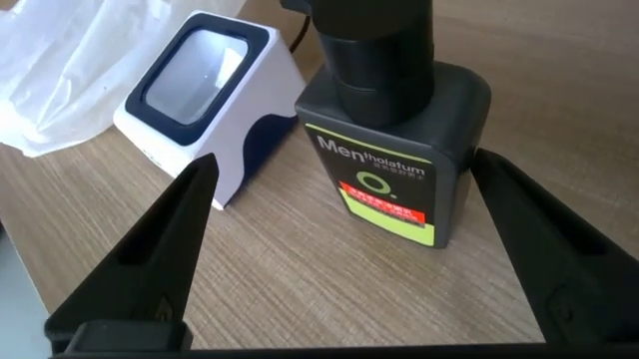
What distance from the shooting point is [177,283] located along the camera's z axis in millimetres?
87

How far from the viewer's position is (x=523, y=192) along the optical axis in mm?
98

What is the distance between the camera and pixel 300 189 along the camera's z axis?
0.23m

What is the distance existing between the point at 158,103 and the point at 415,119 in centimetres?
18.7

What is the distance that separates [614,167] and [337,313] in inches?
7.28

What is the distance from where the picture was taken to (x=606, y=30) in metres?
0.24

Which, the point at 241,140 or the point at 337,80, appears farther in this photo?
the point at 241,140

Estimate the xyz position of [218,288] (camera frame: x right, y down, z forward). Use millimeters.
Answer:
(-66, 72, 211)

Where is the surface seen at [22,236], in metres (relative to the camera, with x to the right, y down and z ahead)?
(-0.258, 0.051, 0.279)

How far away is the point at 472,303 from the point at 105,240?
10.37 inches

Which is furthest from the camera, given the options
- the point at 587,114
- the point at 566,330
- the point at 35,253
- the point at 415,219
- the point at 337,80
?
the point at 35,253

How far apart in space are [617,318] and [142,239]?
0.11m

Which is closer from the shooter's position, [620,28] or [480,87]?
[480,87]

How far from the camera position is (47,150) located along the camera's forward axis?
0.983 feet

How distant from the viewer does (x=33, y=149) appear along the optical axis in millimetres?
298

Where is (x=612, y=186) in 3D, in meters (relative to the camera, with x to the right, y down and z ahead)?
(0.169, 0.005, 0.187)

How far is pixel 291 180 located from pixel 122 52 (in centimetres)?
16.2

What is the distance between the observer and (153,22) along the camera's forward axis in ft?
0.81

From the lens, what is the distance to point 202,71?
0.747 ft

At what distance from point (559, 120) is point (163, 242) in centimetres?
24.5

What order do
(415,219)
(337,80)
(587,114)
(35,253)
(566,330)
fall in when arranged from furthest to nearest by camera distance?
(35,253)
(587,114)
(415,219)
(337,80)
(566,330)

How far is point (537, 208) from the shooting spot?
9.1 centimetres

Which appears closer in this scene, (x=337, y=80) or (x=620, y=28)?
(x=337, y=80)
